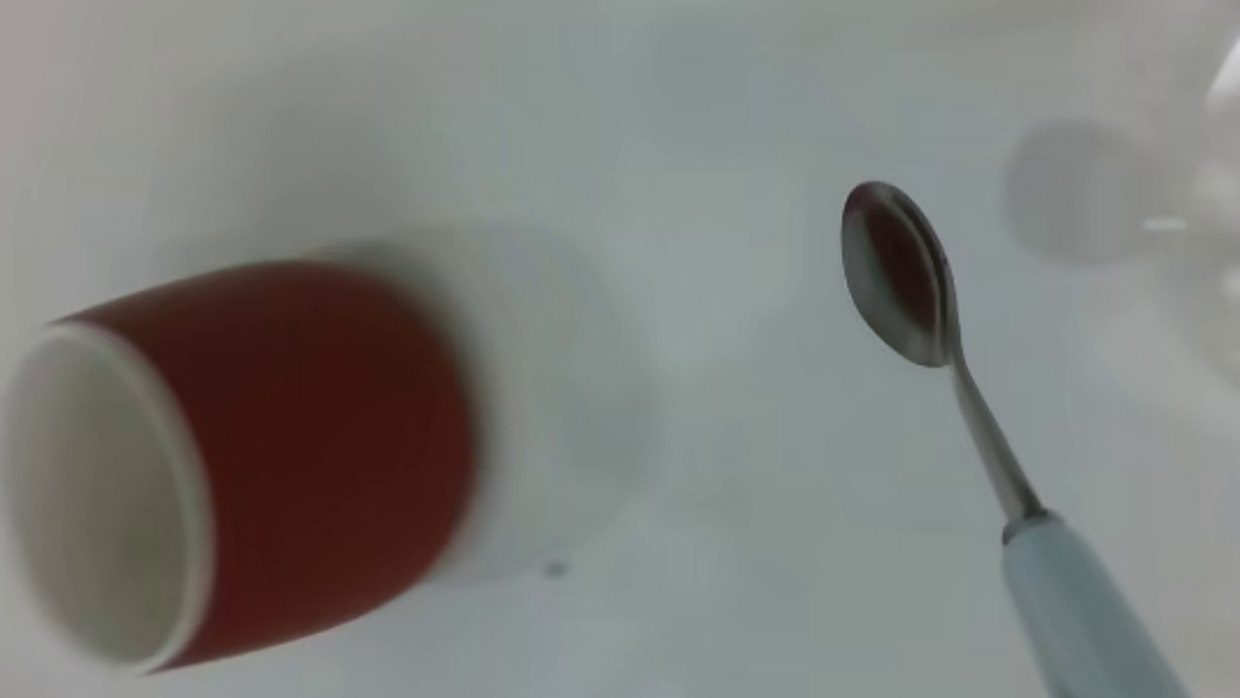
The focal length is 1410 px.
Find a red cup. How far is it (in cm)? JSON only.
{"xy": [240, 445], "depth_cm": 30.2}
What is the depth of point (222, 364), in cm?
30.8
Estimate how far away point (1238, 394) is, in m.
0.258
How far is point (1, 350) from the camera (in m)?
0.494
